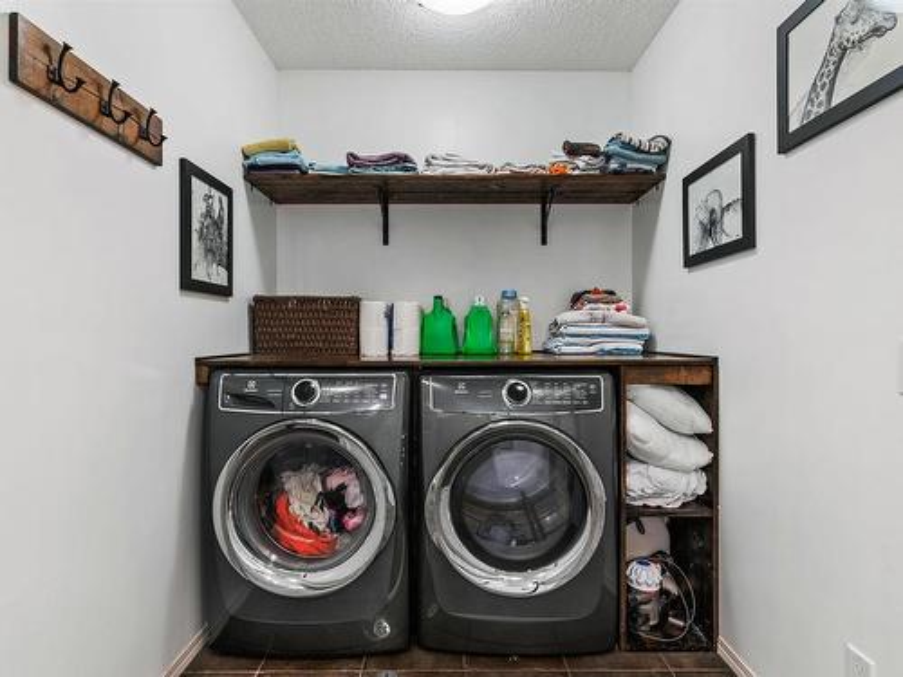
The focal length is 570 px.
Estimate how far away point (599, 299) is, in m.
2.631
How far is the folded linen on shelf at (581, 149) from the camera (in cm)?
247.3
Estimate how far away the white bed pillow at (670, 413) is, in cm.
203.1
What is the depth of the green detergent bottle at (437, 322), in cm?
268.0
